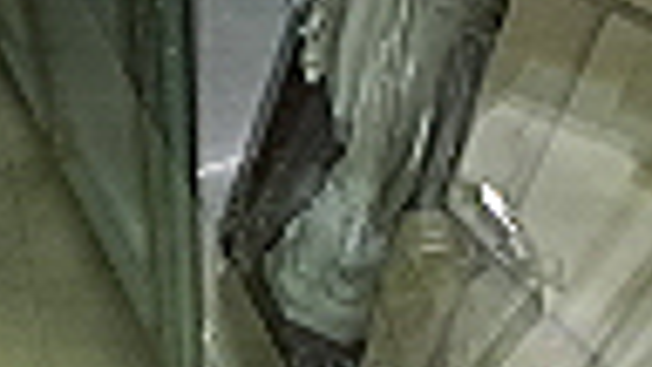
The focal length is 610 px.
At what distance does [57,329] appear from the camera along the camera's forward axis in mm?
1412

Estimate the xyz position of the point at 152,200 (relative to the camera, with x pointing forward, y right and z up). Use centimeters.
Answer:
(100.7, -29.3, -2.8)

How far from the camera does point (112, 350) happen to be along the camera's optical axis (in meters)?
1.40

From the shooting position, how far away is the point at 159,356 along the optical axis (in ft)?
4.45

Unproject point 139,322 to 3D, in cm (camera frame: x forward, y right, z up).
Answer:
(144.8, -46.1, -34.5)

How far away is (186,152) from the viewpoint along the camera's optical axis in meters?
0.93

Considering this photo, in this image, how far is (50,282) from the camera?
150.3 centimetres

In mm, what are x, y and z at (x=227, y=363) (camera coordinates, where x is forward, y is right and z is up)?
(1302, -215, -395)

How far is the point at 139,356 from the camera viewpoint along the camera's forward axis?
1395 mm

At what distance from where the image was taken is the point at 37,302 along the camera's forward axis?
4.765 ft

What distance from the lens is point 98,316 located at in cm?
145.3

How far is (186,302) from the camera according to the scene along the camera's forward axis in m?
1.07
